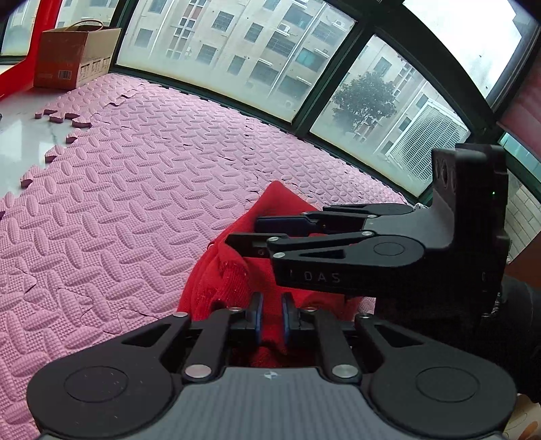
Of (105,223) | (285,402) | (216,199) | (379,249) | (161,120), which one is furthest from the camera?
(161,120)

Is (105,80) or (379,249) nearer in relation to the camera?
(379,249)

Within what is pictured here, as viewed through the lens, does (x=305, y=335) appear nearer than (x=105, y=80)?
Yes

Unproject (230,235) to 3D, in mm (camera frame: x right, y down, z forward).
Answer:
(-32, -3, 189)

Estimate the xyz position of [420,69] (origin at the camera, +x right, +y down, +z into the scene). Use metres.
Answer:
(0.438, -0.501, 0.520)

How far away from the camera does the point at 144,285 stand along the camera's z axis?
0.185 meters

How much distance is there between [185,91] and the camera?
21.82 inches

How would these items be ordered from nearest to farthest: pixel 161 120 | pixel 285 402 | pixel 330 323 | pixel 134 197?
pixel 285 402
pixel 330 323
pixel 134 197
pixel 161 120

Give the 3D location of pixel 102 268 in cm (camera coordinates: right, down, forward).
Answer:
(-14.1, 2.5, 17.4)

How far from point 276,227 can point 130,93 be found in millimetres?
468

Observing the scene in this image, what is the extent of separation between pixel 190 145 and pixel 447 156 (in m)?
0.365

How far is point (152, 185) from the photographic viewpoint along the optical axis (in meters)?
0.270

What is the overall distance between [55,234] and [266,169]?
0.344m

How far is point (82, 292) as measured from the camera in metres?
0.151

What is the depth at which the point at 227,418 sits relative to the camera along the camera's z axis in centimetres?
4.4

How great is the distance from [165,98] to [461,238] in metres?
0.576

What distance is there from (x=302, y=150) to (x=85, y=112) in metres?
0.488

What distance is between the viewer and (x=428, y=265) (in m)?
0.114

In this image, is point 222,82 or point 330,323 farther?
point 222,82

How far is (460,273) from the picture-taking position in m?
0.108

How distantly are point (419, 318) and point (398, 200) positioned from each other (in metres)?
0.712

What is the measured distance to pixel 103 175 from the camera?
0.792 feet

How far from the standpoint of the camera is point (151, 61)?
1.648ft
